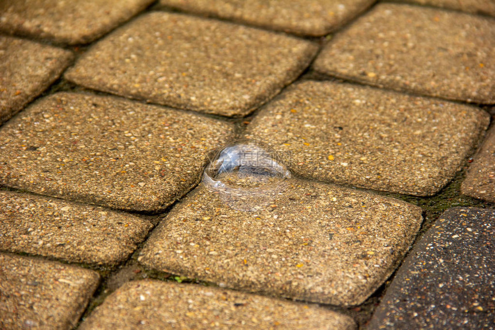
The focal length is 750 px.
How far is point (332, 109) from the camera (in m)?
0.378
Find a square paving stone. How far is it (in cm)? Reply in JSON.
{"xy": [288, 243], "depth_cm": 30.5}
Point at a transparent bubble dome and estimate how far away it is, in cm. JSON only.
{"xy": [246, 175], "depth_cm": 34.3}
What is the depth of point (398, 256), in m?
0.302
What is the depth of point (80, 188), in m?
0.327
